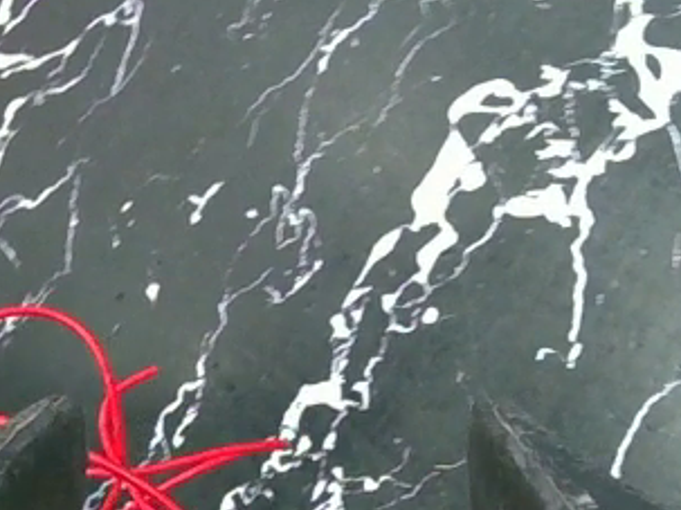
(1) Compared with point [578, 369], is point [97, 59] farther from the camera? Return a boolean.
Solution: True
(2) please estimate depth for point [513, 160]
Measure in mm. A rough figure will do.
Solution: The camera is 289 millimeters from point [513, 160].
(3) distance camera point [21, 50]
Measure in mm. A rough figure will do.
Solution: Approximately 385 millimeters.
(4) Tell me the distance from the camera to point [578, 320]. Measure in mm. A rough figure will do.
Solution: 268 millimeters from the camera.
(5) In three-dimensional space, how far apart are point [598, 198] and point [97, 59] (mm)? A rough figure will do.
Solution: Straight line: 196 millimeters.
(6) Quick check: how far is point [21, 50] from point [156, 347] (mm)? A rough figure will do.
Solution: Around 145 millimeters, point to point.
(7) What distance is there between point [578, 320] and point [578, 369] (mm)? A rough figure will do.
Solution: Approximately 14 millimeters.
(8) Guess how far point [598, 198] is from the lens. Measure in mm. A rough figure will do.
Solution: 275 millimeters from the camera.
